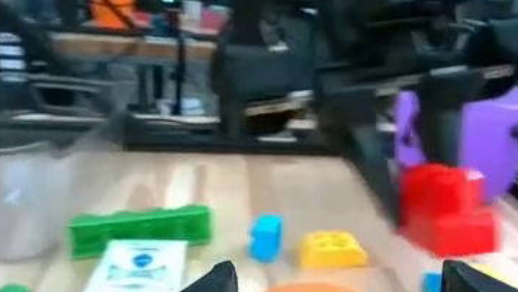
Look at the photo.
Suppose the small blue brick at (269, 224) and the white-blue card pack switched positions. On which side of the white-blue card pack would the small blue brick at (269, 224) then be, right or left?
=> left
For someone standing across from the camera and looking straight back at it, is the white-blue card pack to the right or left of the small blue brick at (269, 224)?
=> right
